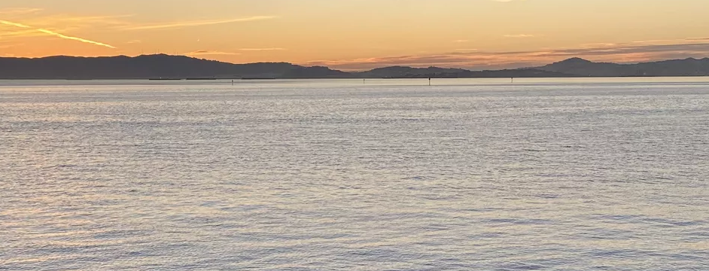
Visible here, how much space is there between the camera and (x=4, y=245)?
77.7ft

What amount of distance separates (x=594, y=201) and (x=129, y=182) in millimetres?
16301

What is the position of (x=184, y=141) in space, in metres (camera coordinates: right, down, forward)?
(-10.22, 0.34, 65.51)

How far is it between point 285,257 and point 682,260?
7.77 meters

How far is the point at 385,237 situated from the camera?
2527cm

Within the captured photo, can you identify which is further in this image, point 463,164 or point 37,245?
point 463,164

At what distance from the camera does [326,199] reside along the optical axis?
3317 cm

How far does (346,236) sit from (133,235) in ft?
16.5

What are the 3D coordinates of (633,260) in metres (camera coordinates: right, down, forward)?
(5.43, 2.47, 22.22)

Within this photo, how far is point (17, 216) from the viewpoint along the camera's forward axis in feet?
95.7

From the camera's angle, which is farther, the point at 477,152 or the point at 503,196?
the point at 477,152

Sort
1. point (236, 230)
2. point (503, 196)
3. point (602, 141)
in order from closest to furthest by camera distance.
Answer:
point (236, 230) → point (503, 196) → point (602, 141)

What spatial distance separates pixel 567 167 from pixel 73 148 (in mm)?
29147

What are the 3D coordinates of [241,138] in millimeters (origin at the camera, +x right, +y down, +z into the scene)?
(-6934, 164, 67596)

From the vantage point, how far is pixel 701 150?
2163 inches

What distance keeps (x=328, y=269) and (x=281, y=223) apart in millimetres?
6721

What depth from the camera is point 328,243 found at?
2419 centimetres

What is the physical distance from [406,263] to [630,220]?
895cm

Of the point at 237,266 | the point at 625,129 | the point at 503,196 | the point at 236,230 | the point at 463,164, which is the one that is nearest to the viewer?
the point at 237,266

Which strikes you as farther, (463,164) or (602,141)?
(602,141)

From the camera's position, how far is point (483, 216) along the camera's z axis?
29.2 m

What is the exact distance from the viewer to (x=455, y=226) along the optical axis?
88.9 ft

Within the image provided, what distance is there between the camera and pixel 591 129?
3140 inches
